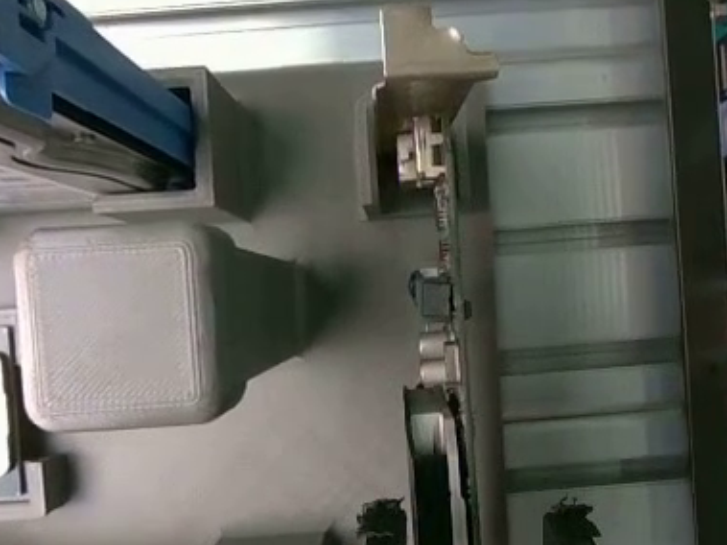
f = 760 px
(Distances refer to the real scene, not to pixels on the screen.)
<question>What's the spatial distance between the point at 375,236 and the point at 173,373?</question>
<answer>~14.6 cm</answer>
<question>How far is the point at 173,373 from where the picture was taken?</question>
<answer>Approximately 10.6 cm.</answer>
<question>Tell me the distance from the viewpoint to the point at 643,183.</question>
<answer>Depth: 24.3 cm.</answer>
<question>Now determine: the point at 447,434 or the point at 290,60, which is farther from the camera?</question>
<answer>The point at 290,60 is the more distant one.</answer>
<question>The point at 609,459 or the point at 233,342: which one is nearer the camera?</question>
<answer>Looks like the point at 233,342.</answer>
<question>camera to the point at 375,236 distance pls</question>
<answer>Estimated at 24.7 cm.</answer>
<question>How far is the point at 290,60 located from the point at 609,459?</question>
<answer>Roughly 16.9 cm.</answer>
